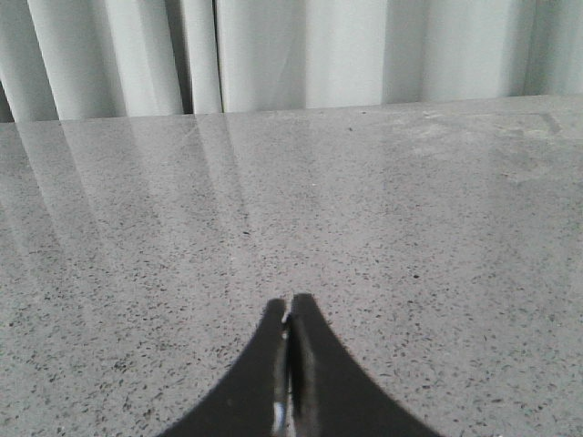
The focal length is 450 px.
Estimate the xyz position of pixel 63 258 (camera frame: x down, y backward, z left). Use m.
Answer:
(0.035, -0.319, 0.159)

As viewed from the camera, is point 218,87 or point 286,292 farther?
point 218,87

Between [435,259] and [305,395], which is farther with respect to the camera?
[435,259]

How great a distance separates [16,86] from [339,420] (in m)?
0.78

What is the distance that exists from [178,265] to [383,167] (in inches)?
8.71

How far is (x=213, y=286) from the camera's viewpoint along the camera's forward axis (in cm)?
27.4

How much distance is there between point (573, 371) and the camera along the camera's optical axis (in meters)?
0.20

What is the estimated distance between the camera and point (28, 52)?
0.67 meters

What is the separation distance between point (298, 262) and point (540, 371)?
14.4 centimetres

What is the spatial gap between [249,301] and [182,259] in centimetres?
7.0

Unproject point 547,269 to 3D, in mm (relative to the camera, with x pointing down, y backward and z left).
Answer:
(36, -265, -151)

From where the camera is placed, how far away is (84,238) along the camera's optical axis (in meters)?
0.34

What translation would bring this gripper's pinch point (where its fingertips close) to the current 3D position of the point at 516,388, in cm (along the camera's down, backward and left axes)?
(4.5, -7.7, -9.4)

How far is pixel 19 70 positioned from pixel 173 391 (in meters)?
0.65

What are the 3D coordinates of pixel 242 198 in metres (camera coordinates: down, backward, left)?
(-0.009, -0.388, 0.040)

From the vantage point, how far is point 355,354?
21.6 centimetres

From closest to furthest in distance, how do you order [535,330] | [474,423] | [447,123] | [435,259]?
[474,423] < [535,330] < [435,259] < [447,123]

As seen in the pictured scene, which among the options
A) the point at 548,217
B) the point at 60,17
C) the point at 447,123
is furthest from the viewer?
the point at 60,17

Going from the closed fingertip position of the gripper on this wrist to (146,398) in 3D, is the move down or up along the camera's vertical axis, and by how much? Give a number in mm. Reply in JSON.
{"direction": "down", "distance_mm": 53}

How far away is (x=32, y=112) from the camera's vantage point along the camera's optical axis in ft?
2.31

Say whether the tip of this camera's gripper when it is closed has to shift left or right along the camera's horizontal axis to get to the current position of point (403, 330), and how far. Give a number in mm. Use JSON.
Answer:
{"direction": "right", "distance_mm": 55}

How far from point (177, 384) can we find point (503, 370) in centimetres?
14.7

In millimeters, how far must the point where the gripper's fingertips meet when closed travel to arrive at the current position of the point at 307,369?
37

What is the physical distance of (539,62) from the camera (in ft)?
2.01

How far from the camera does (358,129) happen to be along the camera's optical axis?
0.54m

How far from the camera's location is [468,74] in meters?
0.61
